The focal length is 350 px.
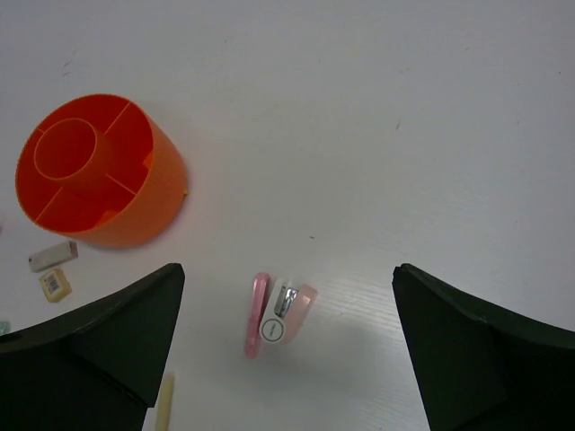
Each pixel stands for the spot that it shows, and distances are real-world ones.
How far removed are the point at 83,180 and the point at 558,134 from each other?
0.480 m

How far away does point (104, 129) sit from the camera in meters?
0.397

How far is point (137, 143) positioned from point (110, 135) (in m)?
0.039

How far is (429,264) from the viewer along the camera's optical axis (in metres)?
0.354

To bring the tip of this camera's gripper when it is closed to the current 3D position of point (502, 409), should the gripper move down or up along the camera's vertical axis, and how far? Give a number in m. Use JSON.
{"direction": "down", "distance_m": 0.018}

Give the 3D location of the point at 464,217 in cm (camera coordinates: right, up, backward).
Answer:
(17.7, 0.2, -36.3)

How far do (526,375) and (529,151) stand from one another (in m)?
0.385

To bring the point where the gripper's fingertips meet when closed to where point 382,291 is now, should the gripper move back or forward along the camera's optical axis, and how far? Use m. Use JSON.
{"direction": "forward", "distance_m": 0.205}

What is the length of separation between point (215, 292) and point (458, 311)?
317 mm

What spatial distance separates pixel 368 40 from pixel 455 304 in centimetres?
42.9

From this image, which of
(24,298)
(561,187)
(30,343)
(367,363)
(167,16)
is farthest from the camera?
(167,16)

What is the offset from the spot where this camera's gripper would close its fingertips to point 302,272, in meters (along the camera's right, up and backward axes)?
(0.012, -0.034, -0.222)

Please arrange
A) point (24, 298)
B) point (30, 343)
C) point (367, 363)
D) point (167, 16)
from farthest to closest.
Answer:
1. point (167, 16)
2. point (24, 298)
3. point (367, 363)
4. point (30, 343)

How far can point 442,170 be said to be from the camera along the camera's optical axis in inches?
15.01

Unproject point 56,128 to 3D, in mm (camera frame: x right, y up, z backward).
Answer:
(-220, 84, -324)

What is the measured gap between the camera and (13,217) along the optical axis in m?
0.442

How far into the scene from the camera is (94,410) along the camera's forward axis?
0.082 m

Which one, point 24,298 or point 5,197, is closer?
point 24,298

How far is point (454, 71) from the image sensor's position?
1.357 ft

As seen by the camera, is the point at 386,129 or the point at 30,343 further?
the point at 386,129

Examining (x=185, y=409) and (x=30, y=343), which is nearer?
(x=30, y=343)

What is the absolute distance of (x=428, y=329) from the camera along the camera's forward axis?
113 millimetres

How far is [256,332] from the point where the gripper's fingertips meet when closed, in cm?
22.3

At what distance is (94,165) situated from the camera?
0.313 m

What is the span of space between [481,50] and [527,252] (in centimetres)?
24.5

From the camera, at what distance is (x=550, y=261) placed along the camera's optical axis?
0.340 metres

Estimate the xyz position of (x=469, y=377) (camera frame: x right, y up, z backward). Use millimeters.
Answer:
(44, -39, -87)
